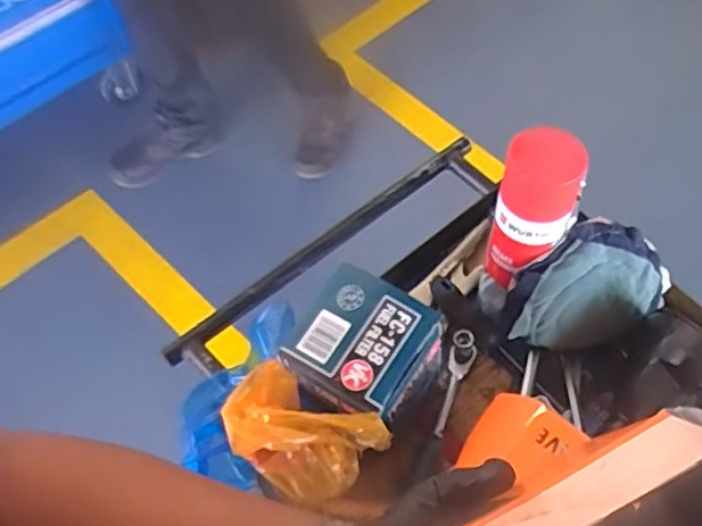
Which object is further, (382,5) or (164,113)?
(382,5)

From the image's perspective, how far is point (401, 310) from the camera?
556 mm

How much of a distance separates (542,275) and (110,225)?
1.489m

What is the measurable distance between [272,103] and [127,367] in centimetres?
79.1

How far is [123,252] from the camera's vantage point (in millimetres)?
1837

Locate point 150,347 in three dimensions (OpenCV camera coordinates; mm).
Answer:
(-508, 222, 1774)

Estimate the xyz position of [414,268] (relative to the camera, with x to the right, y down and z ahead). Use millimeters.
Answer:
(71, 8, 745)

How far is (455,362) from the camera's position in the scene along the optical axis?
694 millimetres

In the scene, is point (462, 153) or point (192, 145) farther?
point (192, 145)

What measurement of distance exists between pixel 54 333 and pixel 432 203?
4.272 feet

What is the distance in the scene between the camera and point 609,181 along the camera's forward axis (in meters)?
2.187

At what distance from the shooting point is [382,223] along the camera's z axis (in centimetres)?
83.2

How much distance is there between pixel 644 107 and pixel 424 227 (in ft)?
5.262

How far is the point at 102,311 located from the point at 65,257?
7.00 inches

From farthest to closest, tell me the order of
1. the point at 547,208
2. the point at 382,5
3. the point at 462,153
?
the point at 382,5
the point at 462,153
the point at 547,208

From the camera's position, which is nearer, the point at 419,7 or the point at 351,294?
the point at 351,294

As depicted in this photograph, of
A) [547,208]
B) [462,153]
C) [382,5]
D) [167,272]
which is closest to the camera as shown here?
[547,208]

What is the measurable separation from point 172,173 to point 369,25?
0.727 m

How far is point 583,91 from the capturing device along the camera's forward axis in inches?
87.90

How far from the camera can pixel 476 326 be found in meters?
0.701

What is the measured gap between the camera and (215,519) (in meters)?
0.418

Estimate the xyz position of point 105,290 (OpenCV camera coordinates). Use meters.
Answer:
(-0.627, 0.079, 1.816)

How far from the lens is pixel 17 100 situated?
73.09 inches
